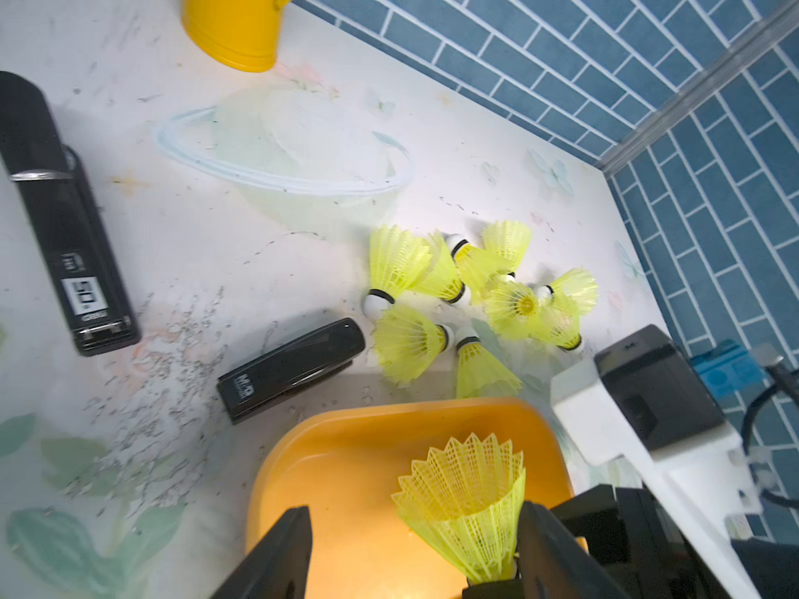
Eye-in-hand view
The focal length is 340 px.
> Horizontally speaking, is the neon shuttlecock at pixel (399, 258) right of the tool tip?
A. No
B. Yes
A
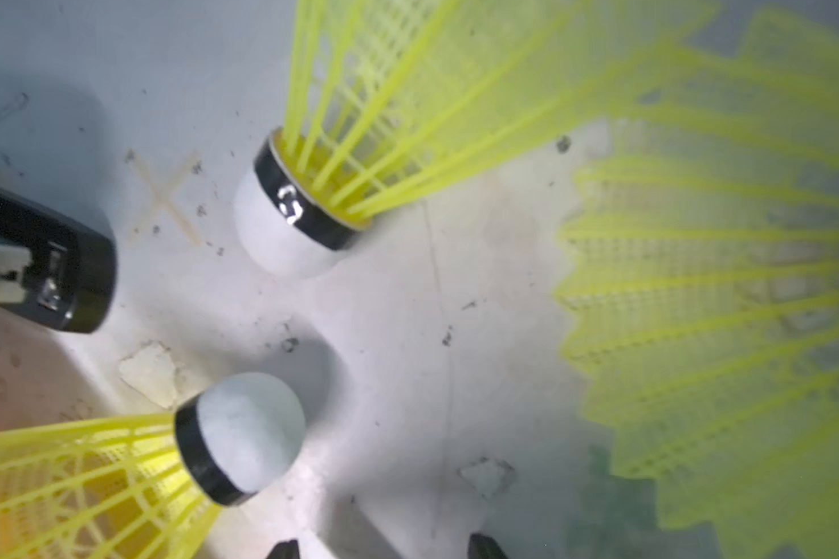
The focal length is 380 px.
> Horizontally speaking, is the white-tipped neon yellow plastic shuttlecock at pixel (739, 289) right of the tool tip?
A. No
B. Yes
B
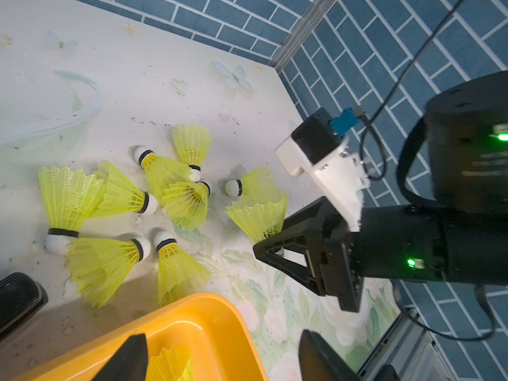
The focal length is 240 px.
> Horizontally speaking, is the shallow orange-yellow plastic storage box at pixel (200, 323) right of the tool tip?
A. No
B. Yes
A
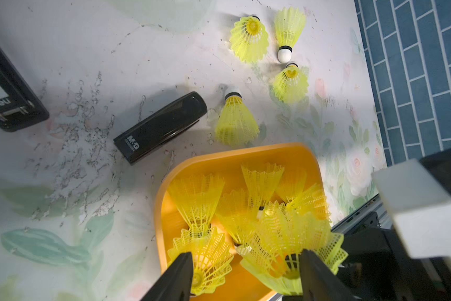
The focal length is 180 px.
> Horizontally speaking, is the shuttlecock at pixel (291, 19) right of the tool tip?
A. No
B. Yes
B
